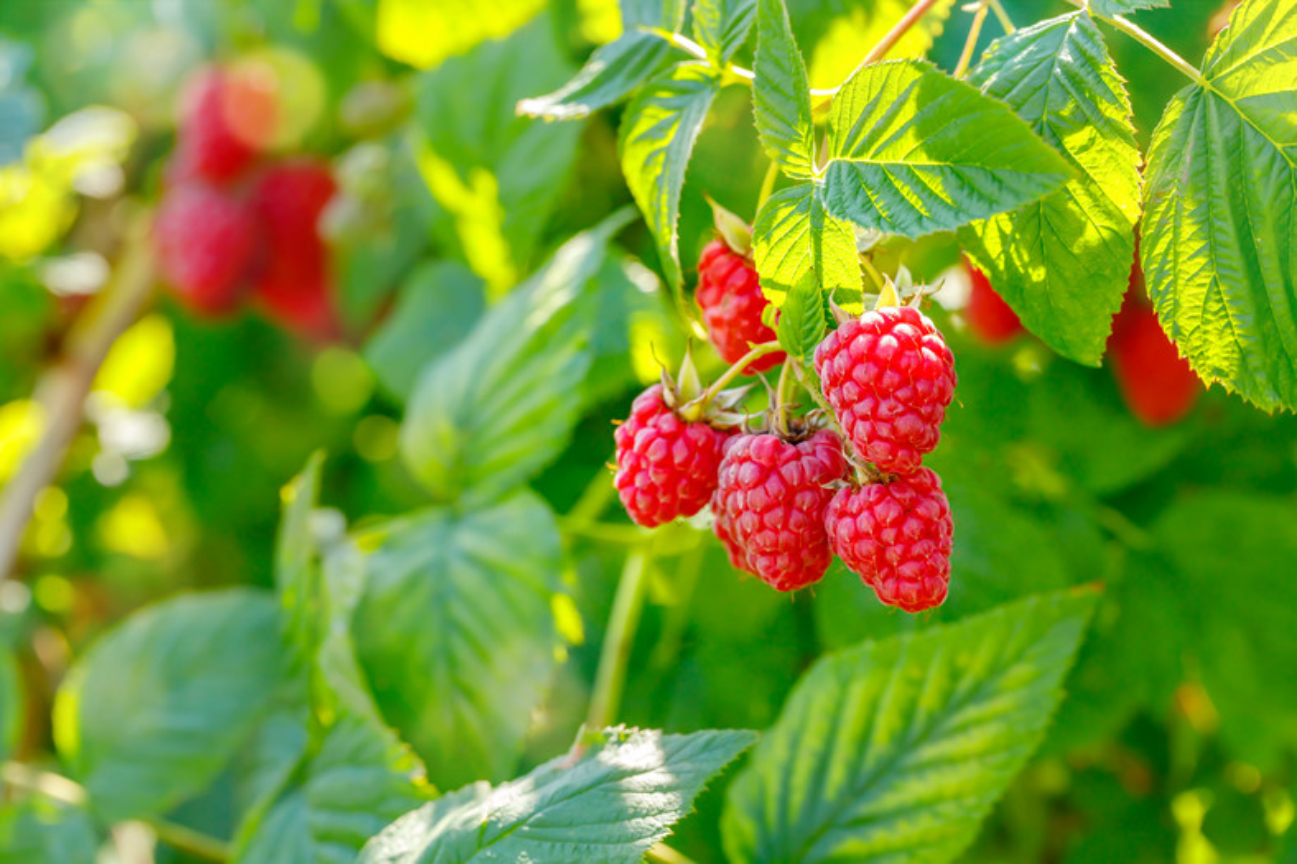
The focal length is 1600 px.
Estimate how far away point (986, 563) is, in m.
0.29
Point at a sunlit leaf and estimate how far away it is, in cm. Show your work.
Pixel: (570, 805)
Opposite edges: (359, 861), (751, 743)
Size in pixels = √((751 − 359)² + (861 − 743)²) = 409 px
Actual size ≈ 5.8 cm
Depth = focal length × actual size / size in pixels = 1600 × 5.8 / 409 = 22.7 cm
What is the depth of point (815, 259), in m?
0.21
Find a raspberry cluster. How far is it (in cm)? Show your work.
Pixel: (807, 458)
Opposite edges: (682, 376), (948, 547)
Size in pixels = √((948 − 682)² + (547 − 376)²) = 316 px
Actual size ≈ 4.4 cm
Depth = focal length × actual size / size in pixels = 1600 × 4.4 / 316 = 22.3 cm
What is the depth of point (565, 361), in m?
0.30
